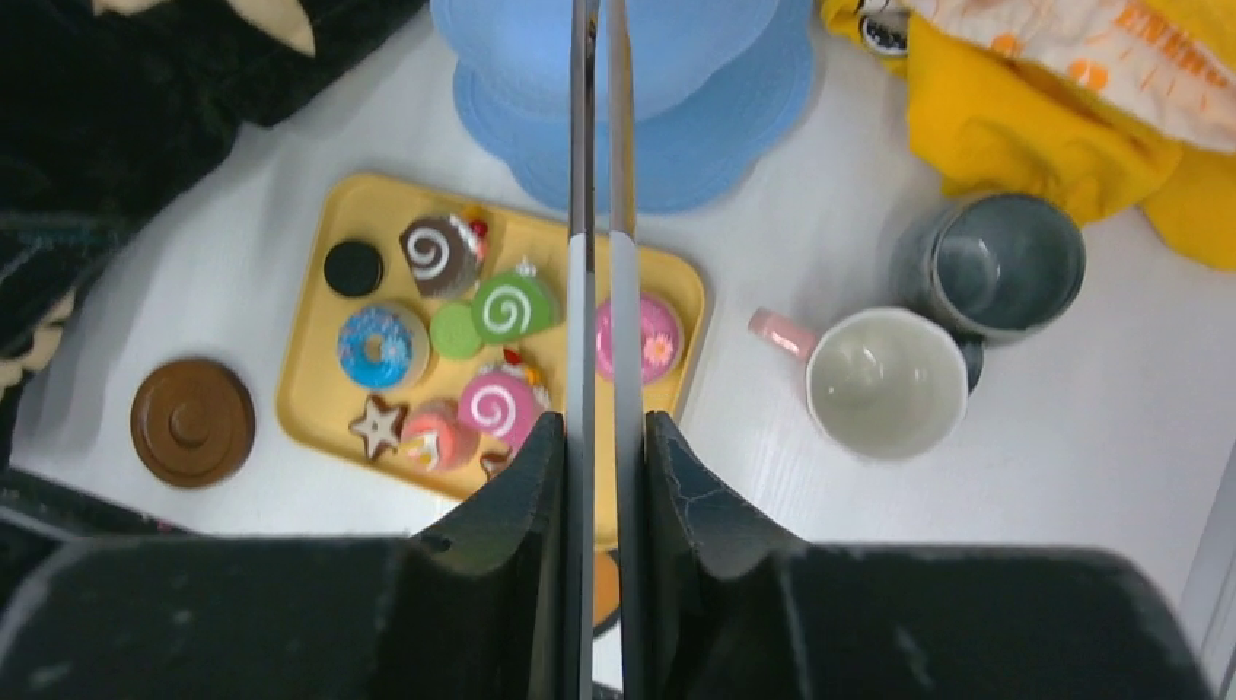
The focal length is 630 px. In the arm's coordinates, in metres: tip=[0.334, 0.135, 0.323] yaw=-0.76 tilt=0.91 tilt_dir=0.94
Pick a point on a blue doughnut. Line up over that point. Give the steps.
Blue doughnut: pixel (375, 324)
Spot straight below the gripper: (681, 382)
Gap right in the image ≈ -0.222 m
Gap up in the image ≈ 0.042 m
Image right, in the arm's axes = (cos(yaw), sin(yaw)) = (cos(-0.76), sin(-0.76)) = (0.725, -0.689)
Image up, in the arm's axes = (-sin(yaw), cos(yaw)) = (0.689, 0.725)
Move = gap right × image right + gap up × image up = -0.222 × (0.725, -0.689) + 0.042 × (0.689, 0.725) = (-0.132, 0.183) m
Target = tip + move = (0.334, 0.135) + (-0.132, 0.183) = (0.202, 0.318) m
Distance to move = √((-0.132)² + 0.183²) = 0.226 m
Already lined up (within 0.02 m)? 0.226 ≥ 0.02, so no
